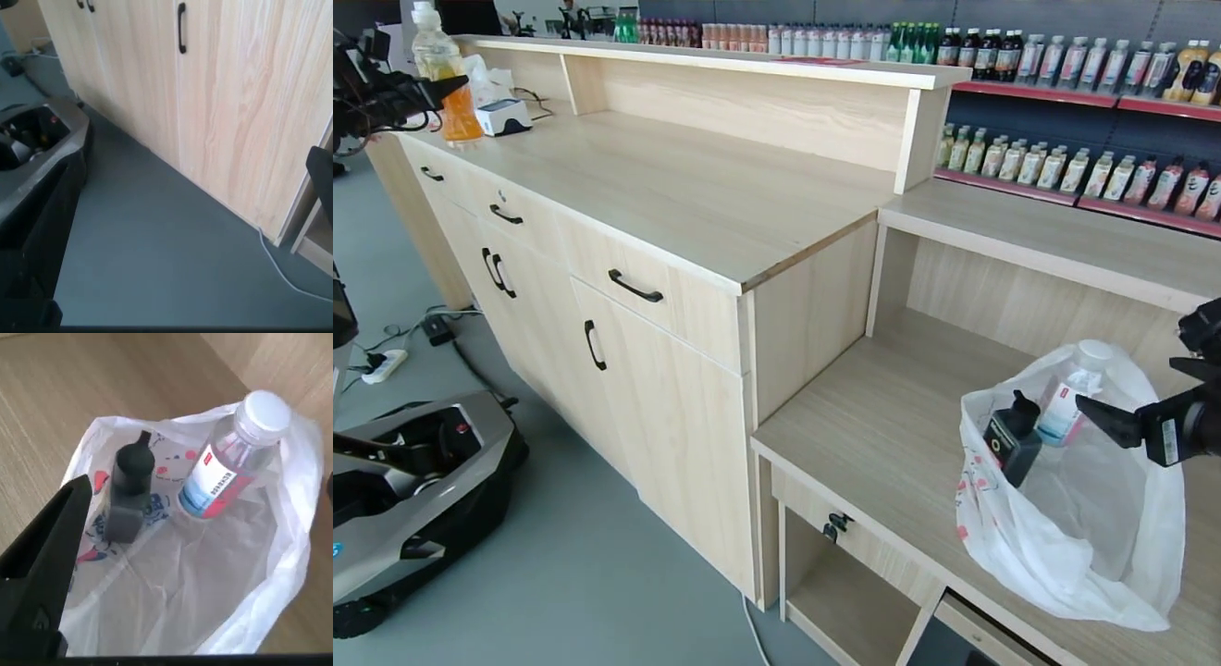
1. Now determine: the spot at 205,553 or the black bottle at 128,491, which is farther from the camera?
The spot at 205,553.
2. The black bottle at 128,491 and the spot at 289,348: distance?
Around 287 mm.
3. I need the actual distance from the spot at 78,612 to the spot at 25,489, not the on-screen one.
Around 154 mm.
